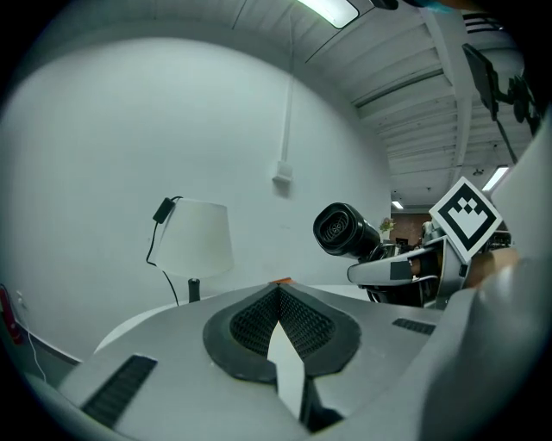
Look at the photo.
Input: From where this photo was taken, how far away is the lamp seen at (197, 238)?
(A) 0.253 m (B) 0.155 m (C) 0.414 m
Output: (A) 0.253 m
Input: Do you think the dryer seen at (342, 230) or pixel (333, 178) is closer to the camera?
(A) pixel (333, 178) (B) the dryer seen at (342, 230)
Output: (B) the dryer seen at (342, 230)
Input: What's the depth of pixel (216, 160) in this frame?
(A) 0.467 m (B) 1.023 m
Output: (A) 0.467 m
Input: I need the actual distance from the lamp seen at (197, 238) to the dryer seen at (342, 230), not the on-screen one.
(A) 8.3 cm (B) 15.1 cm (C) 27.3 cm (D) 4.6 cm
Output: (C) 27.3 cm
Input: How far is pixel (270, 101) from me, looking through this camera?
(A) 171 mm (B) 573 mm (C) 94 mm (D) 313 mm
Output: (B) 573 mm
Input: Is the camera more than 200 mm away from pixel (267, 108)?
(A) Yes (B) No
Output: (A) Yes
